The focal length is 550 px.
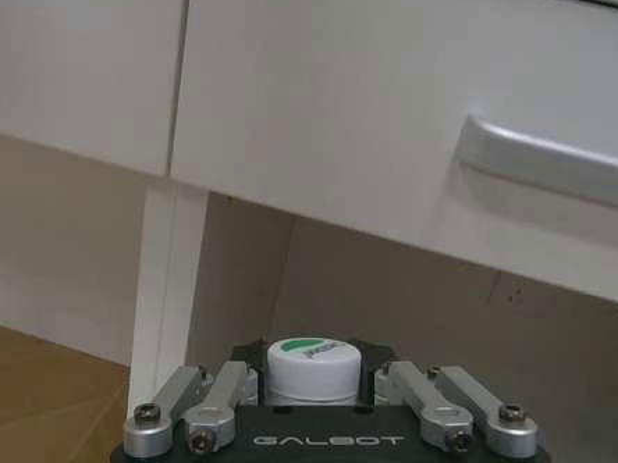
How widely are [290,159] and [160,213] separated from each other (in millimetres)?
93

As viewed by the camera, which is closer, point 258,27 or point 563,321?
point 258,27

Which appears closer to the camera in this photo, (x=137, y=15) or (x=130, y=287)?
(x=137, y=15)

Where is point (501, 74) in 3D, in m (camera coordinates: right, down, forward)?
(0.080, -0.065, 0.230)

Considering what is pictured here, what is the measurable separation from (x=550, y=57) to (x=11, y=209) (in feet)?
2.89

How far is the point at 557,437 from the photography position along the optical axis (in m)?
0.87

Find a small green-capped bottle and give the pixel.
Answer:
[311,367]

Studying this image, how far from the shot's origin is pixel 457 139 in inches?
9.66

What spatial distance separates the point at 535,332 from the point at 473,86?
66.1 cm

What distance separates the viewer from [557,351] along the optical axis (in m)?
0.81

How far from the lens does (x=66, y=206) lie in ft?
2.82

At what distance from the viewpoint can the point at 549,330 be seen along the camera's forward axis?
0.80 meters

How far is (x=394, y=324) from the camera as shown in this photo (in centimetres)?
83.8

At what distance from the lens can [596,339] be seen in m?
0.79

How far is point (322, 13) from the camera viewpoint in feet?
0.76

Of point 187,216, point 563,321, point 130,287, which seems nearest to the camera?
point 187,216

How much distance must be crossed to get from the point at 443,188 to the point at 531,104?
5.1cm

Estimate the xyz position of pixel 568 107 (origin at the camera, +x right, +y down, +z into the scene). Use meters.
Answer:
(0.107, -0.051, 0.231)
